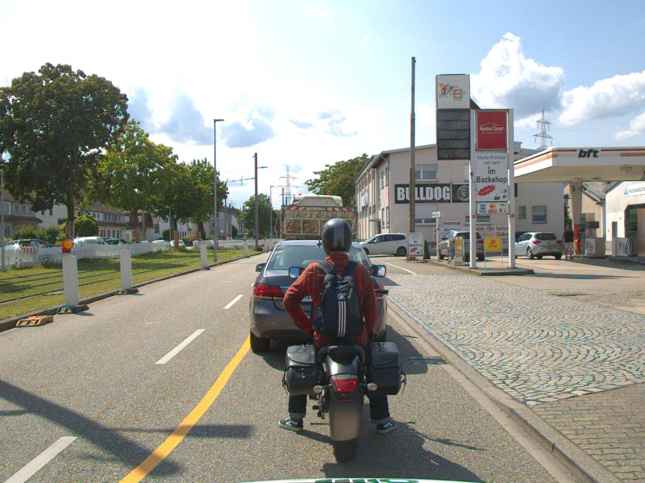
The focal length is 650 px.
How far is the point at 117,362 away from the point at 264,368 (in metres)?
2.01

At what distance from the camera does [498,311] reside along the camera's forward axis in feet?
41.0

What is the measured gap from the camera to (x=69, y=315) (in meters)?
13.9

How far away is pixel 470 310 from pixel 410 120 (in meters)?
25.3

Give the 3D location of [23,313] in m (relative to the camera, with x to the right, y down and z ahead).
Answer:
(-6.00, 1.39, 13.16)

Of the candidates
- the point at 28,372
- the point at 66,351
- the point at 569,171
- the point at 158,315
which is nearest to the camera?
the point at 28,372

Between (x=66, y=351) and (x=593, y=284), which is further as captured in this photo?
(x=593, y=284)

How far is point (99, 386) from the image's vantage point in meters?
6.87

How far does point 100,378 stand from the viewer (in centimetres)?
723

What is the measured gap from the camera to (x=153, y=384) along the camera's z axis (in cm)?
685

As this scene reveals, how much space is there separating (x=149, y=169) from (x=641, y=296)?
48.6 meters

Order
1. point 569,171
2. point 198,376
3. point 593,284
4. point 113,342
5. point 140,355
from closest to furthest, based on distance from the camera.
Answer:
point 198,376 → point 140,355 → point 113,342 → point 593,284 → point 569,171

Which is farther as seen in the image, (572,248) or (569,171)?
(572,248)

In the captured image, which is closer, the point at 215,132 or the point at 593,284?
the point at 593,284

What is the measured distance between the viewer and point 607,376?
6863mm

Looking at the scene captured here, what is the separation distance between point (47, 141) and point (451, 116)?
24870mm

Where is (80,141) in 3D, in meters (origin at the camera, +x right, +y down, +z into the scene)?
(-14.19, -5.60, 38.38)

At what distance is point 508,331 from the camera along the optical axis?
1012 centimetres

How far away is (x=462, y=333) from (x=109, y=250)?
136 feet

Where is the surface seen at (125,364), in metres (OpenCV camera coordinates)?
(-2.41, 1.43, 8.01)

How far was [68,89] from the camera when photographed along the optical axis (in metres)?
40.1

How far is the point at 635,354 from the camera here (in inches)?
307

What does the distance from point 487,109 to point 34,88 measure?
90.9 feet
